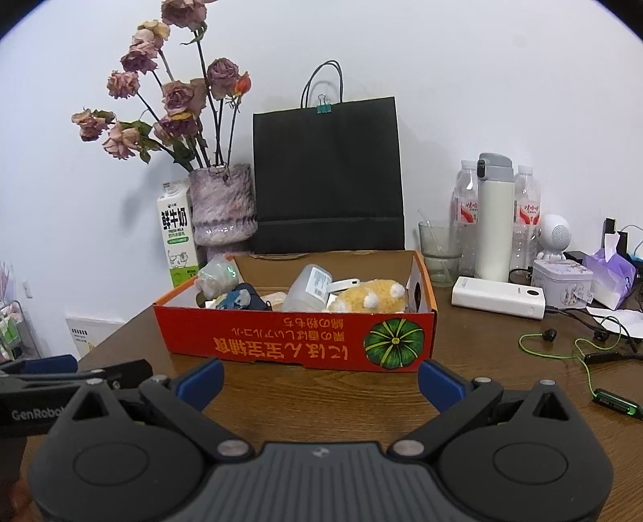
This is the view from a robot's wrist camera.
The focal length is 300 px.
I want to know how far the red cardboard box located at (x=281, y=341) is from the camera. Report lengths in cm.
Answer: Approx. 30.7 centimeters
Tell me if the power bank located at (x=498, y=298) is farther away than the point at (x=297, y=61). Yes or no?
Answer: No
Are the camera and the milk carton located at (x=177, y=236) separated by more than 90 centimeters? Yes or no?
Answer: No
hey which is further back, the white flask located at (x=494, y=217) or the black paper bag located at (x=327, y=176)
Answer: The black paper bag
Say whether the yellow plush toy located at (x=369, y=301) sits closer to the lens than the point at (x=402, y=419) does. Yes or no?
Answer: No
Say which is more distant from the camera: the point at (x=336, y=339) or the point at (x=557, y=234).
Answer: The point at (x=557, y=234)
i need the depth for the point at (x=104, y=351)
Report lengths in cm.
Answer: Approx. 36.8 centimeters
